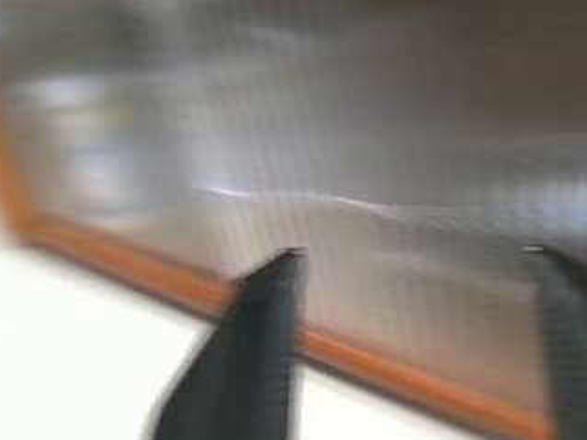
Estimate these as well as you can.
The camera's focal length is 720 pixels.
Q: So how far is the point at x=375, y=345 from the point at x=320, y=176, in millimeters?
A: I get 72 millimetres.
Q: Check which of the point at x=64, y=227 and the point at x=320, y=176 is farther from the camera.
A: The point at x=64, y=227 is deeper.
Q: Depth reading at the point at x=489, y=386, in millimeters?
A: Somewhere near 246 millimetres.
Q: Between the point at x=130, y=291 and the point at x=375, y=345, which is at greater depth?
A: That's the point at x=130, y=291.
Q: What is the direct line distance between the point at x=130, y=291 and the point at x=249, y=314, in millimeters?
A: ~329 millimetres
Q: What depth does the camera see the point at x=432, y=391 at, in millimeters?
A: I'd say 259 millimetres.
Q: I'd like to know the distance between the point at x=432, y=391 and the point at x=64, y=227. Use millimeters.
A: Straight line: 246 millimetres.
